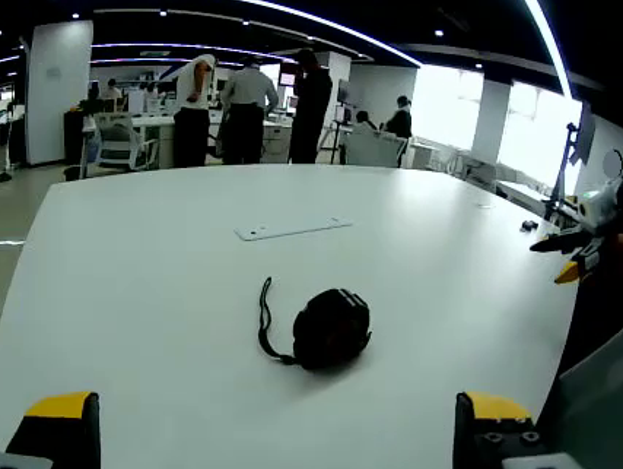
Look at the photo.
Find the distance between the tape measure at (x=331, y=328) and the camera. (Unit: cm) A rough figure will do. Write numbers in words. Thirty centimetres
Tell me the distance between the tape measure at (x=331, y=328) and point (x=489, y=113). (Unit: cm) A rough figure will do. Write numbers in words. Six hundred thirty-seven centimetres
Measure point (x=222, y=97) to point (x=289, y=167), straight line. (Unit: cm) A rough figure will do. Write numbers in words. Two hundred twelve centimetres
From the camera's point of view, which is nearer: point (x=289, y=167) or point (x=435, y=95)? Point (x=289, y=167)
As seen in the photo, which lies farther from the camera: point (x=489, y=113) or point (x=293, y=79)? Point (x=489, y=113)
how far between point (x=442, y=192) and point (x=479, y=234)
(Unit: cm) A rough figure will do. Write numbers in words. Fifty-eight centimetres
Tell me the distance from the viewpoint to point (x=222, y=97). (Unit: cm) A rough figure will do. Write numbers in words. Two hundred eighty-seven centimetres
